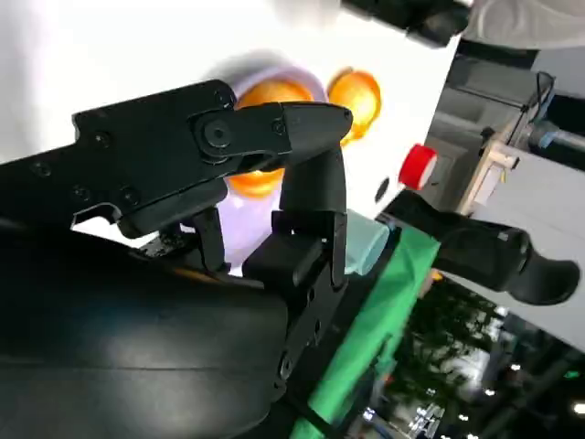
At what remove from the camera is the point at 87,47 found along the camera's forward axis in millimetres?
184

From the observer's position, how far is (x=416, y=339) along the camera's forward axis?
14.530ft

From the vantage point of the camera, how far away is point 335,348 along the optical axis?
3.042ft

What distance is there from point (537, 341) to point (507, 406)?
2.759 feet

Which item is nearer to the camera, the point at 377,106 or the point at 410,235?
the point at 377,106

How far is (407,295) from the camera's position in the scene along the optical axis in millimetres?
1132

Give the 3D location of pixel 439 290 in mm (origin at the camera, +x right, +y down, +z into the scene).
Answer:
(1836, 854, 4486)

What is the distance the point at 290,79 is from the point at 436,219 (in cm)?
127.1

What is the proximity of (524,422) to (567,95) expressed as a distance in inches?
147.12

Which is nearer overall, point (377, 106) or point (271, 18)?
point (271, 18)

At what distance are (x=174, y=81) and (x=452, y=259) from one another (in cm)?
138.0

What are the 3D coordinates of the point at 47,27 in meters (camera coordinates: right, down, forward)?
(-0.116, -0.092, 0.168)

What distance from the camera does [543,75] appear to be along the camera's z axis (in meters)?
2.084

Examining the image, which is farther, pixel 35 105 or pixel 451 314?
pixel 451 314

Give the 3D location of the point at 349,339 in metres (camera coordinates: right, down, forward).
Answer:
(0.151, 0.312, 0.952)

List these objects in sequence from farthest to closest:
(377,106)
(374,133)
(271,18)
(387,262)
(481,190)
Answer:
1. (481,190)
2. (387,262)
3. (374,133)
4. (377,106)
5. (271,18)

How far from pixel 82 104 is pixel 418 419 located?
4785 millimetres

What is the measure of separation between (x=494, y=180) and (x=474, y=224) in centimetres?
68.7

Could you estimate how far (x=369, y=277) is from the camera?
109.5 centimetres

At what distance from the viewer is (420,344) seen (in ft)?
14.444

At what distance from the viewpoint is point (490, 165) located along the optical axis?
6.321 ft

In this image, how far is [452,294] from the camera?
4429 mm

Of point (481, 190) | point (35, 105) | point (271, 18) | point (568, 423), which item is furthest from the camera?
point (568, 423)
